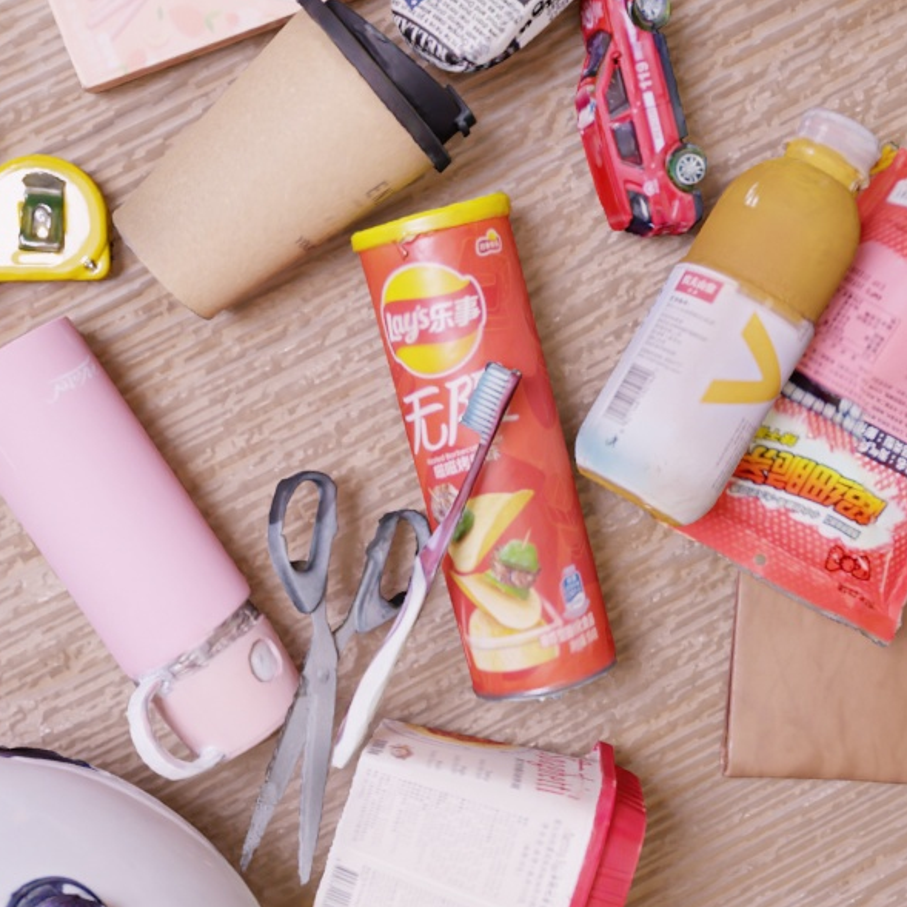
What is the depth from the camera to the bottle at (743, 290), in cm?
61.9
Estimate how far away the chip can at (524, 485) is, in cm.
62.6
